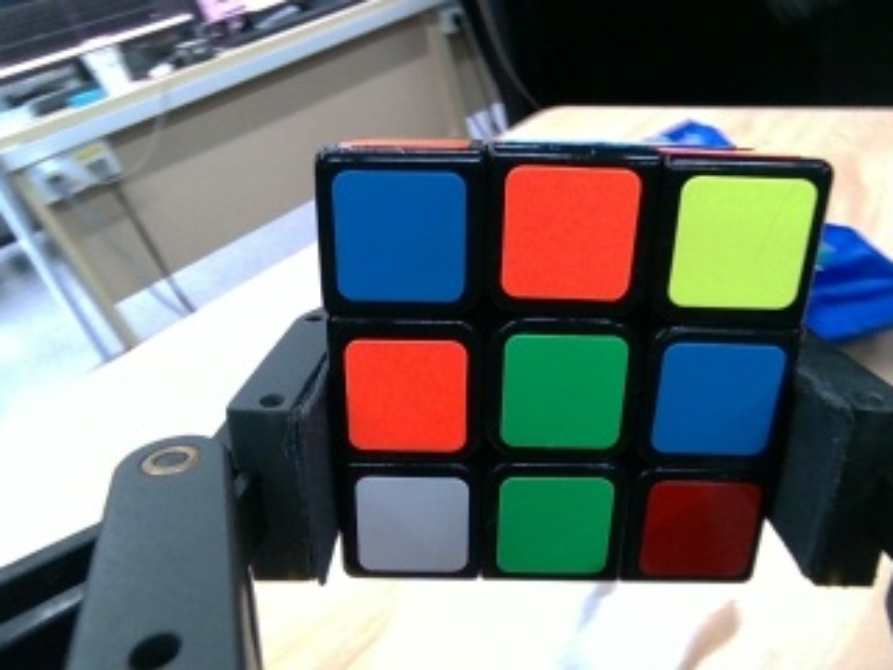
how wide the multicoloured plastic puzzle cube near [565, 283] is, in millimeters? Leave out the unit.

63

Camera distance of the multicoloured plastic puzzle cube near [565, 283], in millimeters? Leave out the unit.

80

